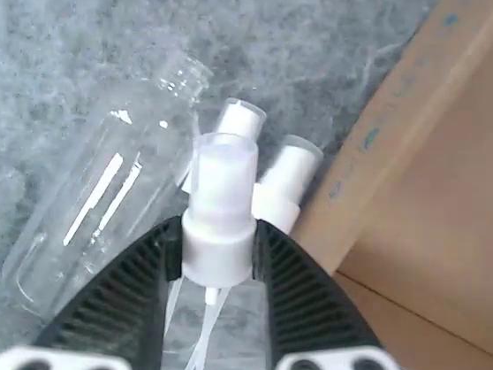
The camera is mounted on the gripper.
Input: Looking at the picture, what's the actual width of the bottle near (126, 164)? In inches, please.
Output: 1.9
